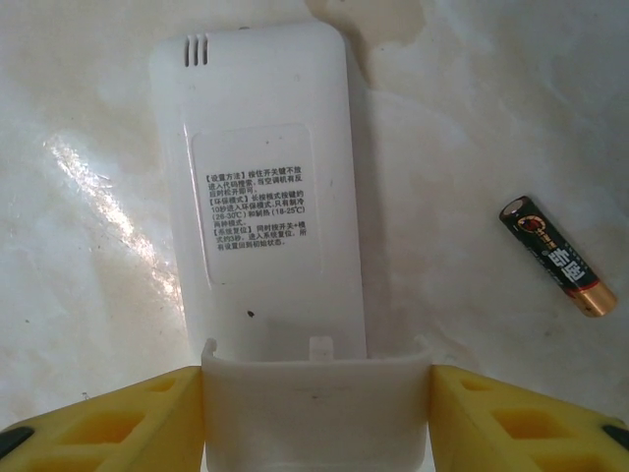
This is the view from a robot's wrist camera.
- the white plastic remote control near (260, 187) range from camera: 103 mm
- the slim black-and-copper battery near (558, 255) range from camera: 112 mm
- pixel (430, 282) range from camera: 125 mm
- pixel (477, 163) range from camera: 118 mm
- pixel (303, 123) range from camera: 100 mm
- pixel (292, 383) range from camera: 93 mm
